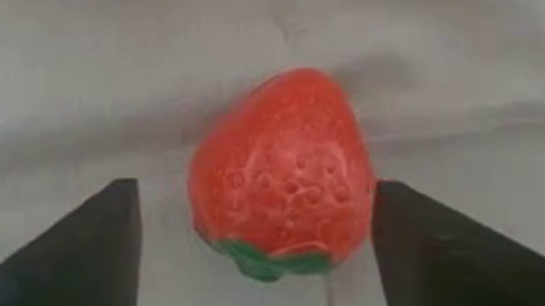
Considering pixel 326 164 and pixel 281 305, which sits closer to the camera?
pixel 326 164

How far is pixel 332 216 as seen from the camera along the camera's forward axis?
0.468ft

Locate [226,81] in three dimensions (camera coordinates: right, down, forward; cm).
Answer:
(-1.3, -2.0, 17.5)

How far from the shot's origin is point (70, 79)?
17.2 cm

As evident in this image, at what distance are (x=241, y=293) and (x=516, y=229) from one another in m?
0.08

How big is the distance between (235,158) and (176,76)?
1.53 inches

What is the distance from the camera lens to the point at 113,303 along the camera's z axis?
82 mm

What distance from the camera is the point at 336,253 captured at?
14.8 cm

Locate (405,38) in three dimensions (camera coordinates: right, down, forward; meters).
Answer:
(0.036, -0.031, 0.178)

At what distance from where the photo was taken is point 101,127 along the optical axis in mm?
174

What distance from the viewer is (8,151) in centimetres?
17.3

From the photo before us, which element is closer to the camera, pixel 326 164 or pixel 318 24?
pixel 326 164

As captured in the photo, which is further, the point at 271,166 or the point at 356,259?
the point at 356,259

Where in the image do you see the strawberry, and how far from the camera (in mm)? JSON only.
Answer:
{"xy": [285, 174], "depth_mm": 142}

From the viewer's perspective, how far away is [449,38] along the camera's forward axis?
0.589ft

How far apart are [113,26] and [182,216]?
0.06m

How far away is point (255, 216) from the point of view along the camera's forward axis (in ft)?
0.48

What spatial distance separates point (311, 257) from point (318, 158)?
0.91 inches
